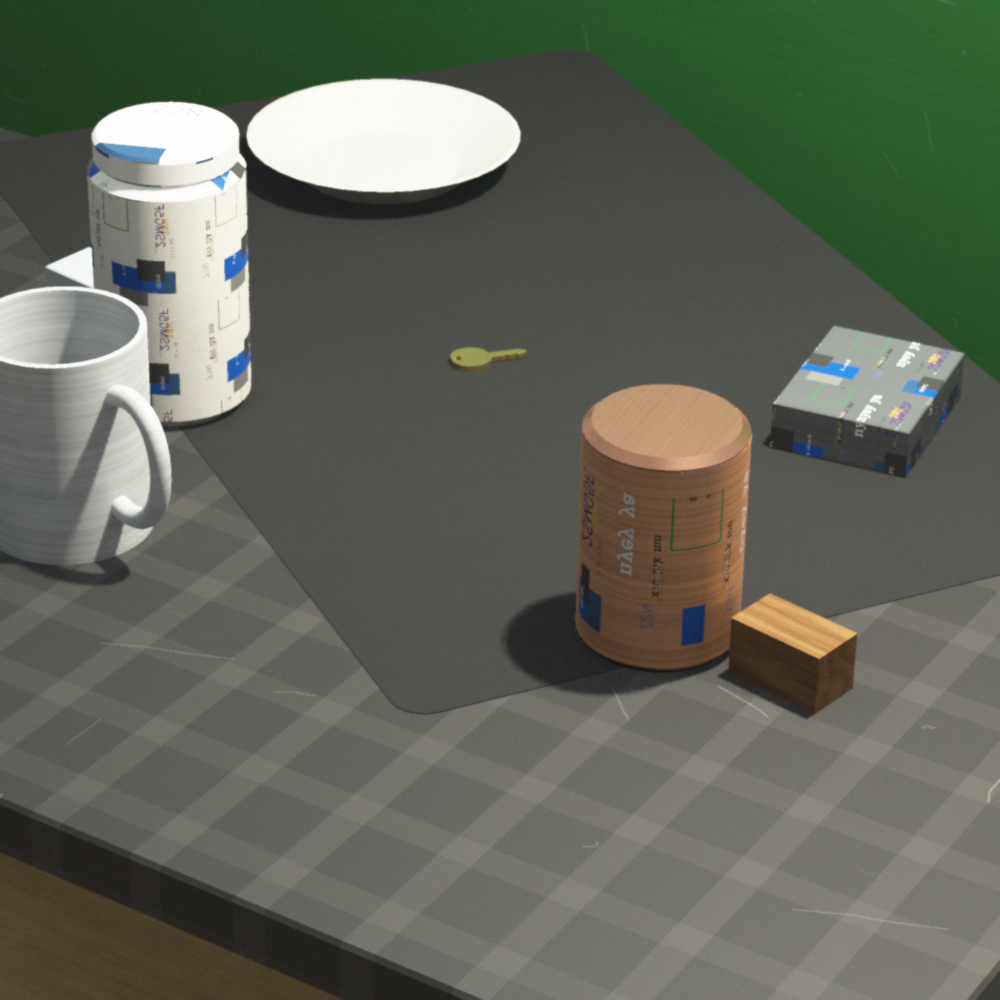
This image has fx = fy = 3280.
How much distance separates the camera from the plate at [383, 139], in metres? No need to be exact.
Answer: 1.9 m.
How far is the surface at [891, 785] from me, looking through this camera, in metres? No need to be exact.
Answer: 1.4 m.
camera to the box at [867, 401] distance pls
I need it in metres. No need to be exact.
Answer: 1.6 m.
